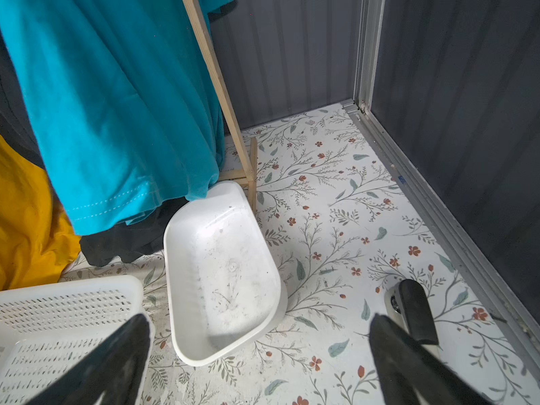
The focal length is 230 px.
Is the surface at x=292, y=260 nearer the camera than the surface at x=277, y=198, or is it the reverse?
surface at x=292, y=260
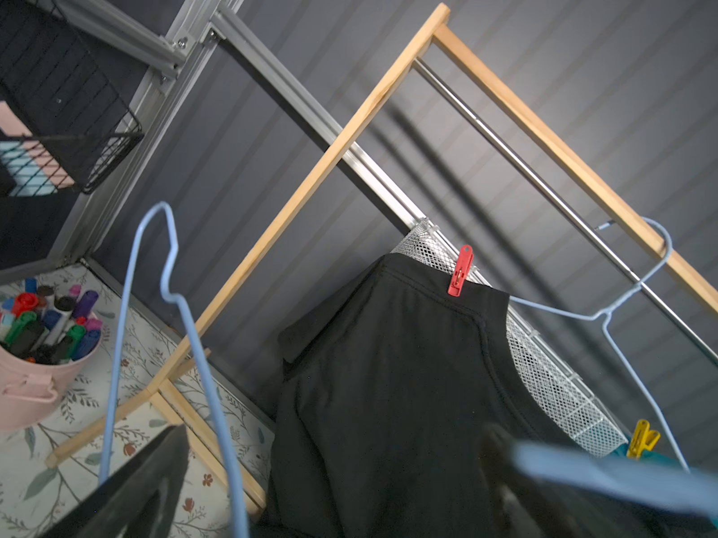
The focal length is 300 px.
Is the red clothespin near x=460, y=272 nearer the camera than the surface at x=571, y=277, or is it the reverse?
red clothespin near x=460, y=272
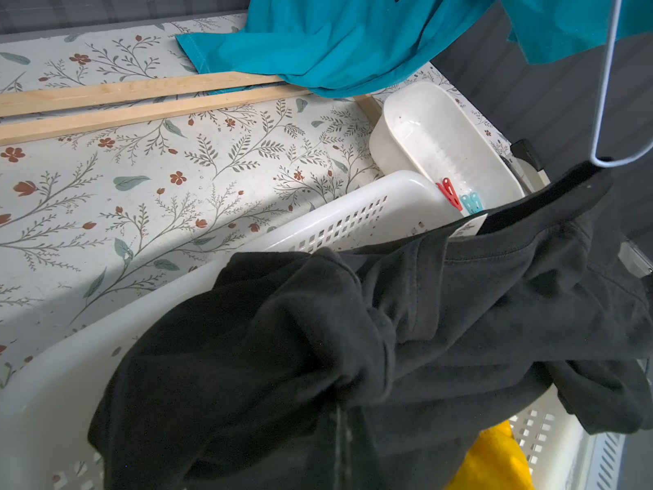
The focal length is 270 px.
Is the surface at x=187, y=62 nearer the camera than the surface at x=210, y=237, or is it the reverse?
surface at x=210, y=237
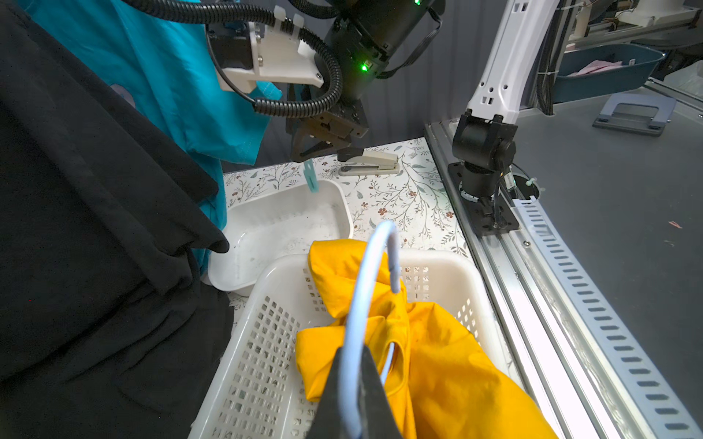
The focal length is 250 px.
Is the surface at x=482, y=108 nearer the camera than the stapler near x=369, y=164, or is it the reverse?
surface at x=482, y=108
